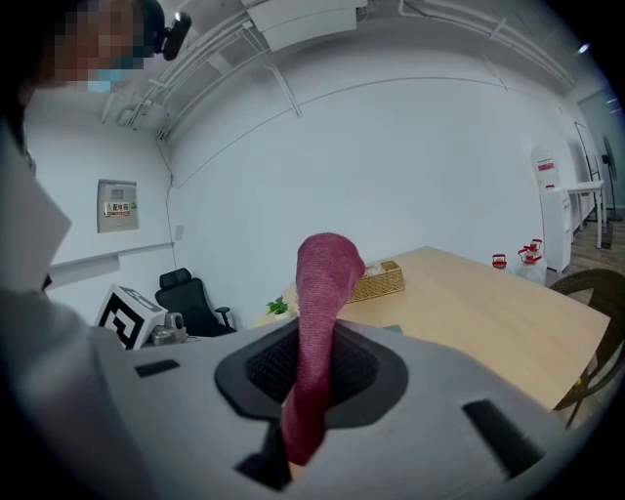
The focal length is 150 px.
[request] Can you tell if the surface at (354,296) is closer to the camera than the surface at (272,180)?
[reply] yes
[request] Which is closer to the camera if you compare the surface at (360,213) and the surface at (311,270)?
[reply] The surface at (311,270) is closest.
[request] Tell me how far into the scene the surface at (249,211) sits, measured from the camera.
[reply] Depth: 119.0 cm.
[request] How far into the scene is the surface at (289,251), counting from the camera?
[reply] Looks like 114.9 cm.
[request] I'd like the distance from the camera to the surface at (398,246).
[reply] Close to 94.9 cm.
